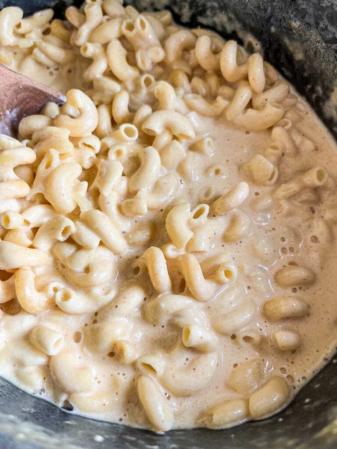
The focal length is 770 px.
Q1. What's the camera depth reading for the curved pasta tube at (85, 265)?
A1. Approx. 0.336 metres.

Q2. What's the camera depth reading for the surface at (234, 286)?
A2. Approx. 0.341 metres.

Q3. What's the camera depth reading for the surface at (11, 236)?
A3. Approx. 0.337 metres.

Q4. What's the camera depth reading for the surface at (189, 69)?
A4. Approx. 0.393 metres.

